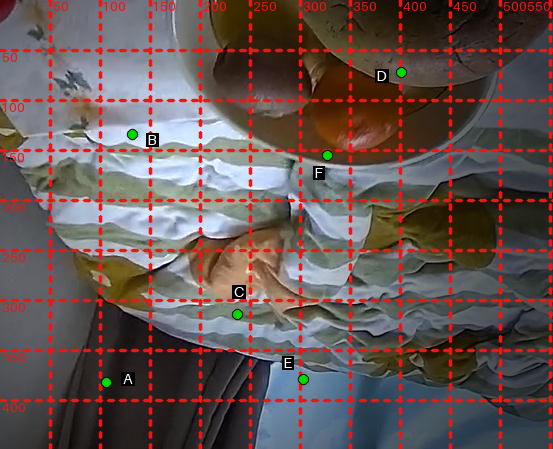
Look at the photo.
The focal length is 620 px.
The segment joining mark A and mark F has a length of 120.2 centimetres.
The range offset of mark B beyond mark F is 32.0 centimetres.
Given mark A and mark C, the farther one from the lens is mark A.
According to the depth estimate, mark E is 159.1 centimetres from the camera.
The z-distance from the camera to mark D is 12.5 centimetres.
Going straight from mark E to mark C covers 49.3 centimetres.
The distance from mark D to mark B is 64.6 centimetres.
